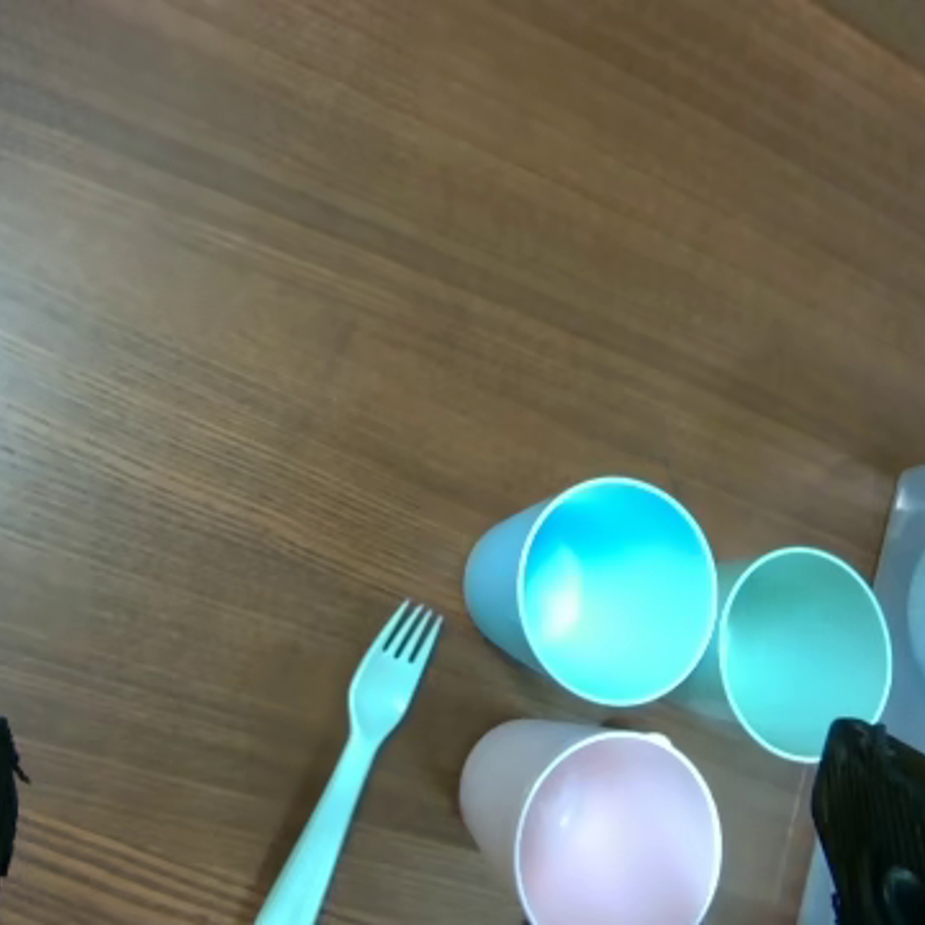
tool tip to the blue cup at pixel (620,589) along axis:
20.9 centimeters
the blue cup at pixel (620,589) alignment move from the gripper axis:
right 8.1 centimeters / down 12.1 centimeters
